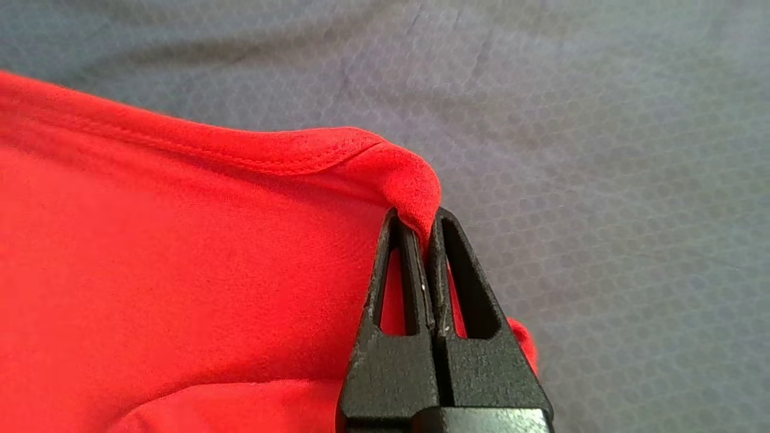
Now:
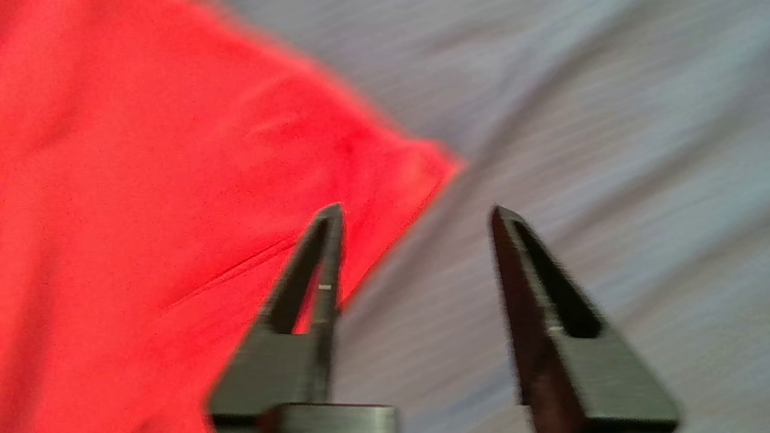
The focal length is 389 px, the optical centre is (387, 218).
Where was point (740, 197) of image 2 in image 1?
out of view
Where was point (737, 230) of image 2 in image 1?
out of view
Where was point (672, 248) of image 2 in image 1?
out of view
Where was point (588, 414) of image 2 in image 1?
on the gripper
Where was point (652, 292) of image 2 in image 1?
out of view
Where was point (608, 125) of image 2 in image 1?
out of view
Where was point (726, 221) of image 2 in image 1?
out of view
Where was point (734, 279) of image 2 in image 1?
out of view
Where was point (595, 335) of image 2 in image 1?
on the gripper
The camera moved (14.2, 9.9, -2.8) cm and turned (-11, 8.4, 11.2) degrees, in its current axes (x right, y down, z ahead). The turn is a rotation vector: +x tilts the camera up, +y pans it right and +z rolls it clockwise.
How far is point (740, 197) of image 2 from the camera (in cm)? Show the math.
Match in image 1: out of view, so can't triangulate
Estimated depth ≈ 20.9 cm
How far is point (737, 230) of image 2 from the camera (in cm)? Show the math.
Match in image 1: out of view, so can't triangulate
Estimated depth ≈ 20.9 cm
